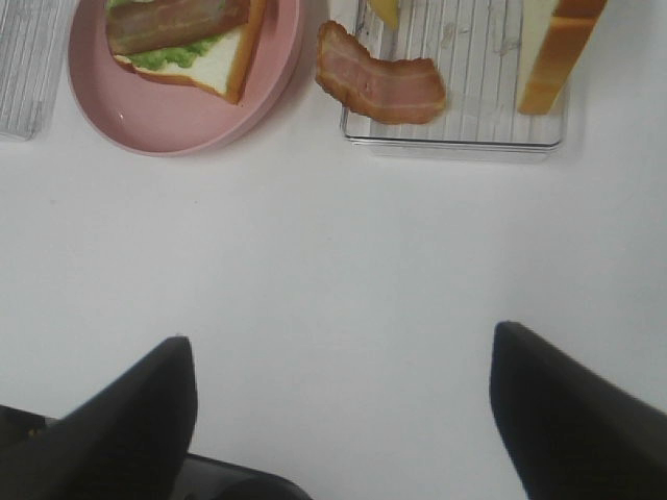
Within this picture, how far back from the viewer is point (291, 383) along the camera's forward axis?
0.367 metres

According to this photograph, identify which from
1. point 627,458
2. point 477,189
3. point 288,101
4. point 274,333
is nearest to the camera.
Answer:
point 627,458

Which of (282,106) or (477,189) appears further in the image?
(282,106)

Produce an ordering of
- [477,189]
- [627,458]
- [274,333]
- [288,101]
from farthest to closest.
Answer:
[288,101] > [274,333] > [477,189] > [627,458]

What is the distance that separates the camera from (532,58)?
0.291m

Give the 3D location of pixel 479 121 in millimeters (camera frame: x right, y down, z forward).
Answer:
(100, -75, 358)

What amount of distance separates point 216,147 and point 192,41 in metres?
0.086

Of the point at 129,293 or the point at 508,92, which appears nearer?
the point at 508,92

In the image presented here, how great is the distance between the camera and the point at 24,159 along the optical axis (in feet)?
1.531

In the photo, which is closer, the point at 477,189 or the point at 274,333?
the point at 477,189

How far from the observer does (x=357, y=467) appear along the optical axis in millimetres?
346

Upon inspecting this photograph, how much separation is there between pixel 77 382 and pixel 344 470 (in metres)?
0.225

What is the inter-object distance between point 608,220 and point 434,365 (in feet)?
0.464

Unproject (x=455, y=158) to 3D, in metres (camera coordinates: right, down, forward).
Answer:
(0.084, -0.050, 0.358)

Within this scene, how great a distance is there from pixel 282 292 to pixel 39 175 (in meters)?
0.252

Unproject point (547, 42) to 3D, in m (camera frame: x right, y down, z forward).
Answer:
(0.107, -0.095, 0.264)

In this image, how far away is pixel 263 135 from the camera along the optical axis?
1.322 ft

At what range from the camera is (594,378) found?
9.2cm

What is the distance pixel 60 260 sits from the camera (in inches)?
17.27

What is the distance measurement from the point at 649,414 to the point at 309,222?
1.016 ft

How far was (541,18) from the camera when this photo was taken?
276 mm

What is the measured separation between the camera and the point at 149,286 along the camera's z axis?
1.346ft

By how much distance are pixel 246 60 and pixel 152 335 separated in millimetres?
224
